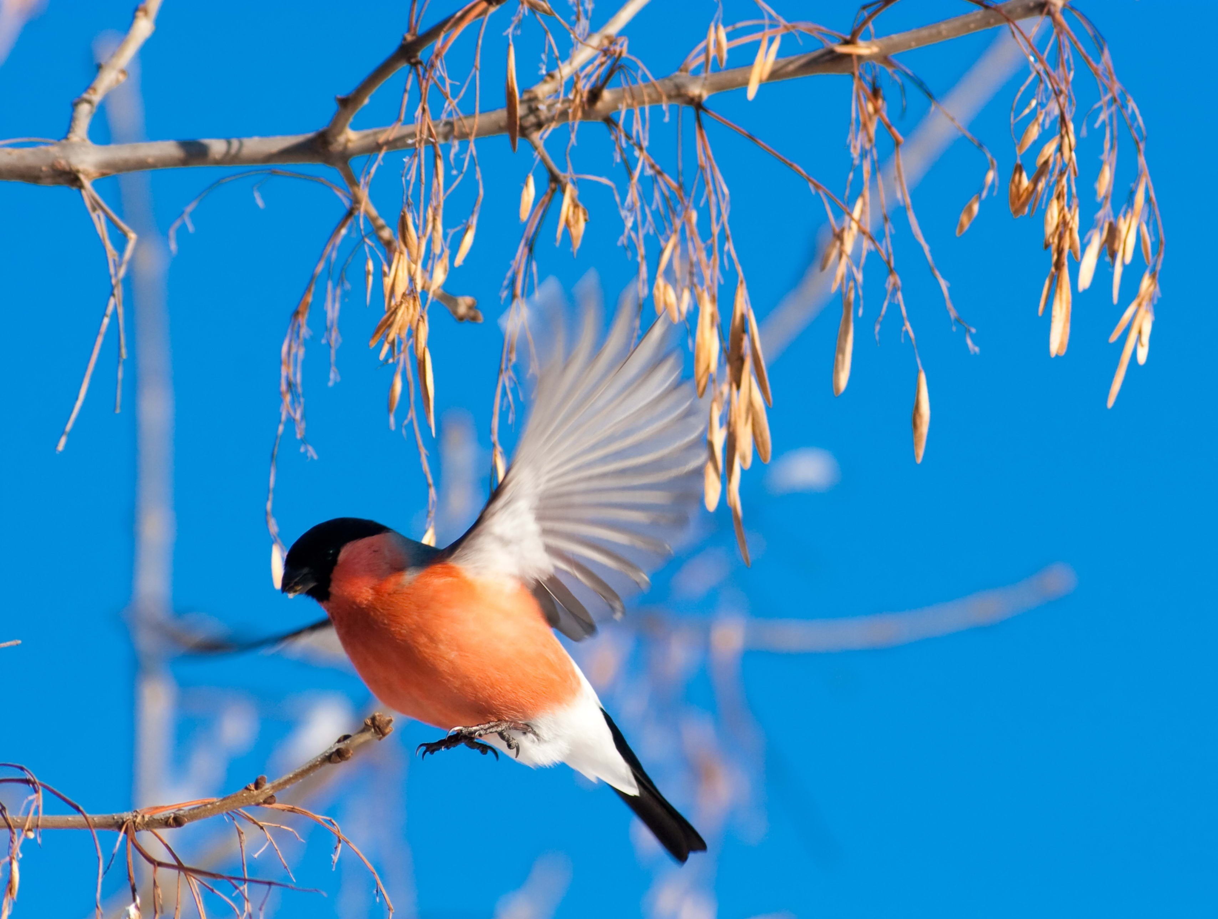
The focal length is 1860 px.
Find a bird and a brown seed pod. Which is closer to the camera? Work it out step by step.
Bird: at (529, 566), depth ≈ 55.4 cm
Brown seed pod: at (844, 342), depth ≈ 45.0 cm
Comparison: 45.0 < 55.4
Closer to the camera: brown seed pod
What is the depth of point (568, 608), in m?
0.561
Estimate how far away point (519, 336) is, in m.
0.508
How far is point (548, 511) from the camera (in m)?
0.545
